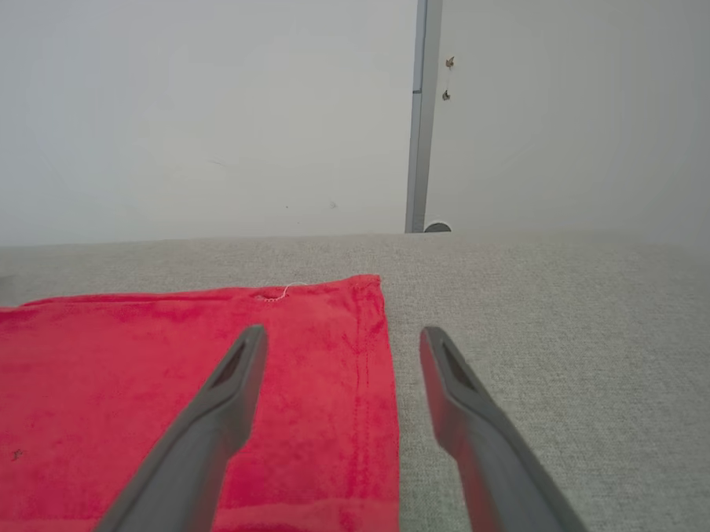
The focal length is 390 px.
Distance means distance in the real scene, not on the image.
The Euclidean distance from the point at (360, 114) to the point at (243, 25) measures 16.4 cm.
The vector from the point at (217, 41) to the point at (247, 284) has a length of 32.1 cm.
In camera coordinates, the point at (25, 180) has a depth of 50.6 cm.
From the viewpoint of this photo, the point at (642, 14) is 47.9 cm away.
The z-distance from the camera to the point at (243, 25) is 42.2 cm.
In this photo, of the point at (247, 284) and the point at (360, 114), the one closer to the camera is the point at (247, 284).
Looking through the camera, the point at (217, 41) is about 43.1 cm away.
